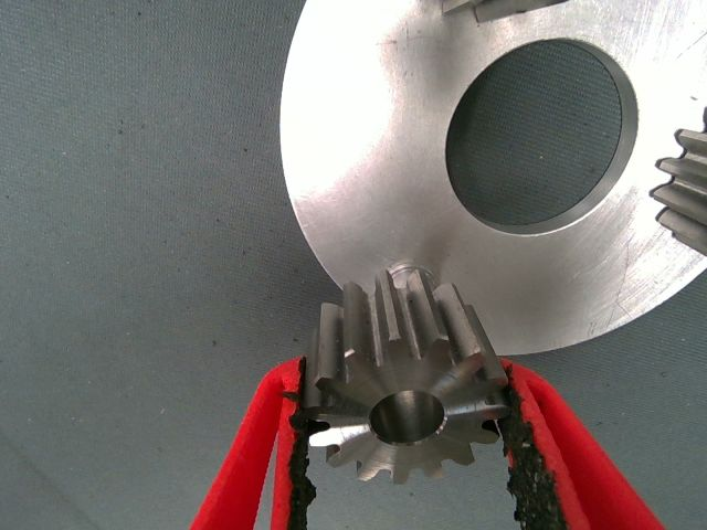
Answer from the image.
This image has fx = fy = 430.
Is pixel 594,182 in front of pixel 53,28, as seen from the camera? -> no
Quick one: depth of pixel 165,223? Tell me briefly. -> Pixel 165,223 sits about 135 millimetres away.
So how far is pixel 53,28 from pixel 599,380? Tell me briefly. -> roughly 209 millimetres
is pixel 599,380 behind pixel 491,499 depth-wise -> no
